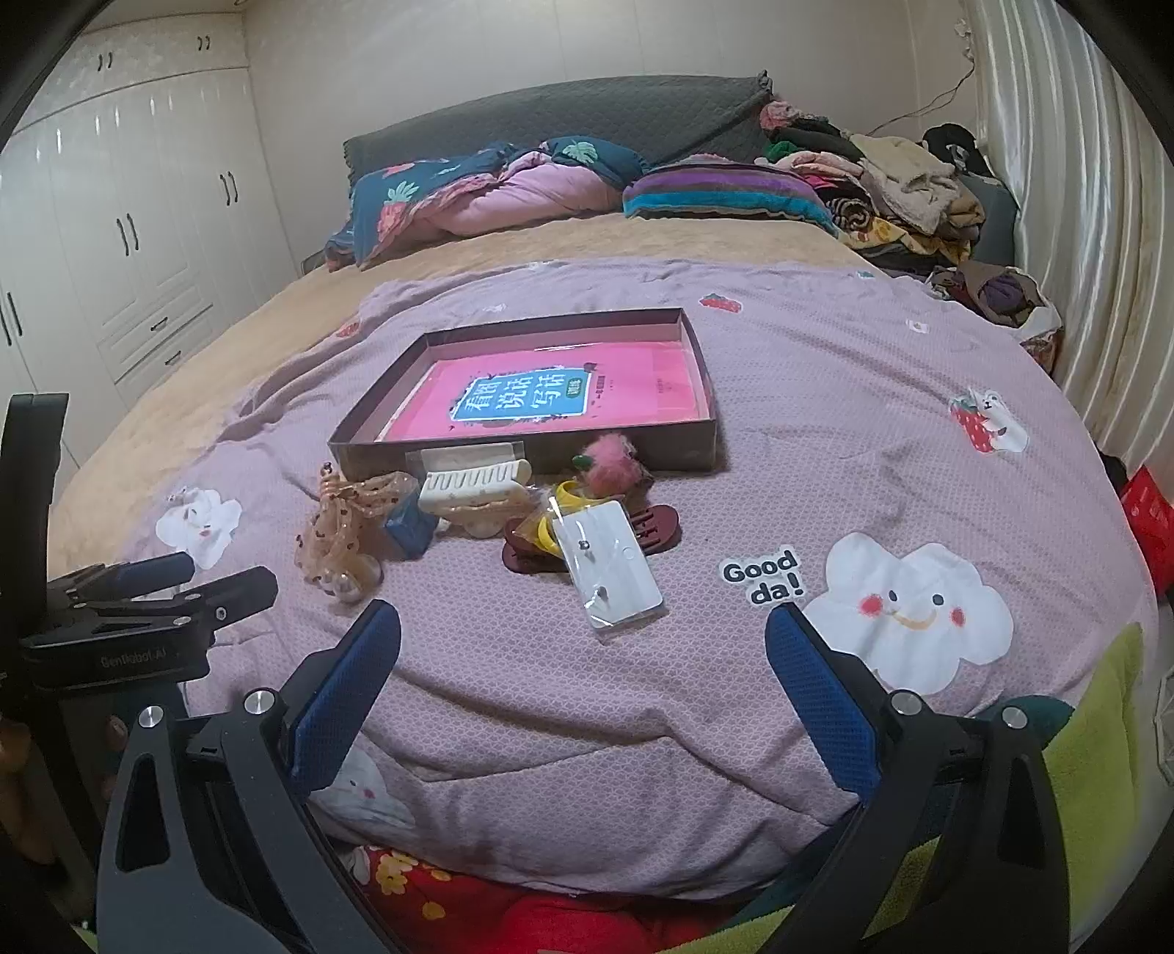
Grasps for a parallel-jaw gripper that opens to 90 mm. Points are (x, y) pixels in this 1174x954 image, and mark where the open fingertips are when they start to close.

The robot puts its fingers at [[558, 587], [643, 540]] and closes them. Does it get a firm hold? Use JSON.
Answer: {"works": true}

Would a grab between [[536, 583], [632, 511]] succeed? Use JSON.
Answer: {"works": true}

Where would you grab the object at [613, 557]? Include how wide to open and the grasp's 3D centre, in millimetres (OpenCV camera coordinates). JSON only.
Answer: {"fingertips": [[548, 591], [635, 520]], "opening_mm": 69, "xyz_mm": [6, 41, 257]}

